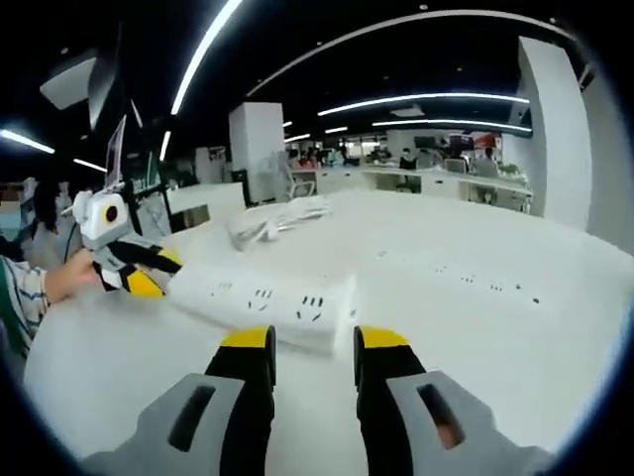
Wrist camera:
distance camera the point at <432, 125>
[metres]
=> Close to 4.09 m.
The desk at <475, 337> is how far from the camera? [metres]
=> Roughly 0.12 m.
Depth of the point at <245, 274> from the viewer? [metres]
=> I'd estimate 0.21 m.
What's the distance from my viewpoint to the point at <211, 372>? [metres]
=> The depth is 0.06 m.
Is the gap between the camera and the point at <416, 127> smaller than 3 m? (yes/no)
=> No.
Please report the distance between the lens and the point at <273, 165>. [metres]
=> It's 3.78 m away.
